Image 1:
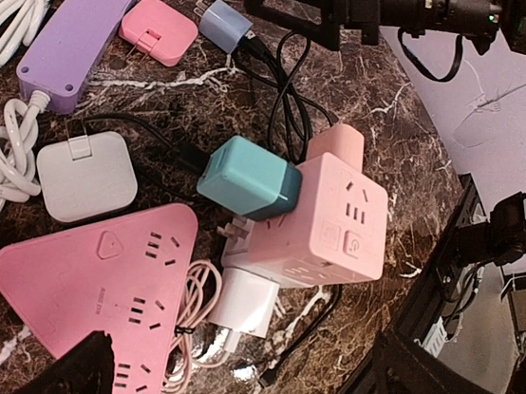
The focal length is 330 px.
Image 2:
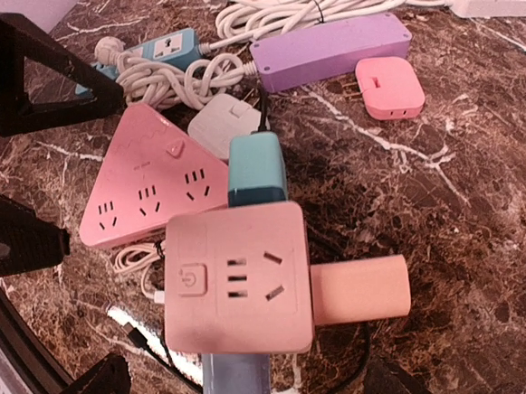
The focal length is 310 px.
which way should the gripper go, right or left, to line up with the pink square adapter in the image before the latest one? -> Left
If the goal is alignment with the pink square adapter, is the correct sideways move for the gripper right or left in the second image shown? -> Right
